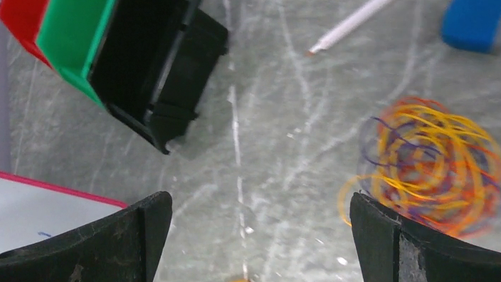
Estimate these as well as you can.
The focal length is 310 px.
Q: From the point of view of a person staring straight into this camera, is the blue eraser toward their left or right?
1. right 2. left
A: 2
Q: With the gripper at the image centre, which of its sides is less likely to bump the blue eraser, right or left?
1. right 2. left
A: 2
